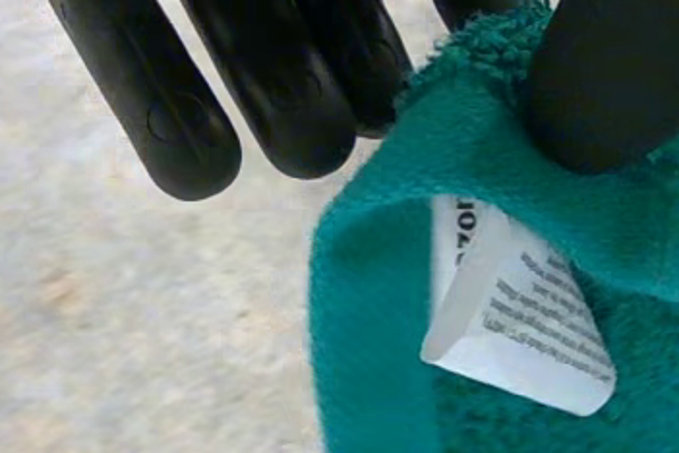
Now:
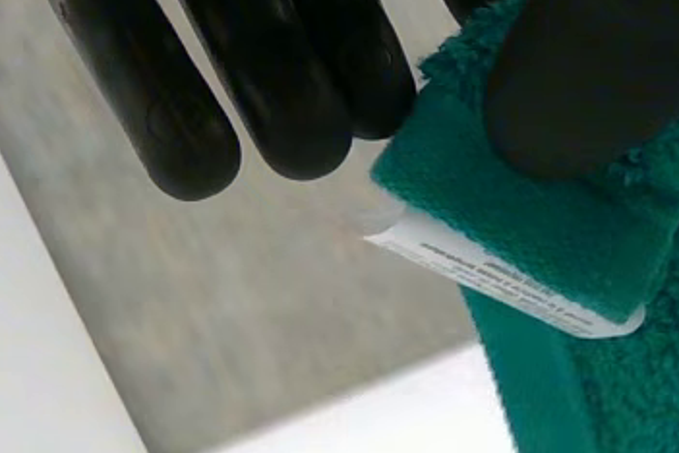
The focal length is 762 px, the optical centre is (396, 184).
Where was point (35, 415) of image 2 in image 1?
out of view
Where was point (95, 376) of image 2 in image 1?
out of view
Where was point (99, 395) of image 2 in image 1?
out of view
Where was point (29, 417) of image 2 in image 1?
out of view
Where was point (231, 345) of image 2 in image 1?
out of view
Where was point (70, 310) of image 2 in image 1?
out of view
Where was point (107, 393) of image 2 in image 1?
out of view
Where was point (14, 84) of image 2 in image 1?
out of view
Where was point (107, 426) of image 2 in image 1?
out of view
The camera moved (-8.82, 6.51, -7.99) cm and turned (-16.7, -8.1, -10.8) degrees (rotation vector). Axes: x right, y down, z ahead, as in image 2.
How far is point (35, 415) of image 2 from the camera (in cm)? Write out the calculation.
In image 1: out of view, so can't triangulate
Estimated depth ≈ 58.5 cm
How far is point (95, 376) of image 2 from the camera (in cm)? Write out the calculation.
In image 1: out of view, so can't triangulate
Estimated depth ≈ 70.1 cm
